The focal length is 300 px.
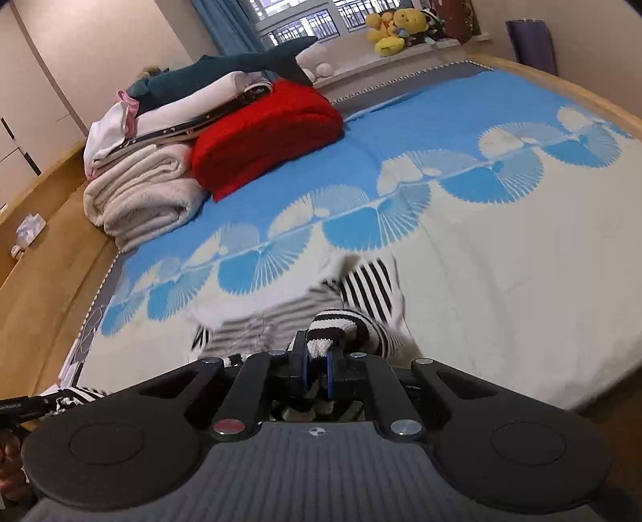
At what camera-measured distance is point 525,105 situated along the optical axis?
656mm

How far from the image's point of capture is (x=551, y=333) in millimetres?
304

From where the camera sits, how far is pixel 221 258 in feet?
2.585

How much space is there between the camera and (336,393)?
8.8 cm

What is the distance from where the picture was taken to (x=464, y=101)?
2.688ft

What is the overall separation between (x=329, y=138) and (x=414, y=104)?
357 millimetres

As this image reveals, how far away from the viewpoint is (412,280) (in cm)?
47.4

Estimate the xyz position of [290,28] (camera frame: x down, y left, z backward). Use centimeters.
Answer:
(-172.8, 20.3, -162.9)

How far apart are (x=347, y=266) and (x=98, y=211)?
1270 mm

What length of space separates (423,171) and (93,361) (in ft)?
3.767

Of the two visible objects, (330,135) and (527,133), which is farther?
(330,135)

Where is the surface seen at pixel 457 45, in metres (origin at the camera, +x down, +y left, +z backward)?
(-1.114, -0.688, -1.062)

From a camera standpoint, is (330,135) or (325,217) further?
(330,135)

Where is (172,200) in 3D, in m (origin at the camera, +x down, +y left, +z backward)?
(-0.266, 0.563, -1.034)

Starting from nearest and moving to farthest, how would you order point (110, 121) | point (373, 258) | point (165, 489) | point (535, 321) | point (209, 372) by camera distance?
point (165, 489) → point (209, 372) → point (535, 321) → point (373, 258) → point (110, 121)

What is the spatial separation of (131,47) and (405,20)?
1403mm

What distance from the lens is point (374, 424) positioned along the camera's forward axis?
0.193 feet

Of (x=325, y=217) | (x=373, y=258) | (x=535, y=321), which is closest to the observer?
(x=535, y=321)

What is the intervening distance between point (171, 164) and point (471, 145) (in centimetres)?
104.5

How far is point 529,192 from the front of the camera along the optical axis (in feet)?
1.536

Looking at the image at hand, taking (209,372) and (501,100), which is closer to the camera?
(209,372)

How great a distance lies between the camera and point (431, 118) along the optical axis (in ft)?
2.698

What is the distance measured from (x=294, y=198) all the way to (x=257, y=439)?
2.675 ft
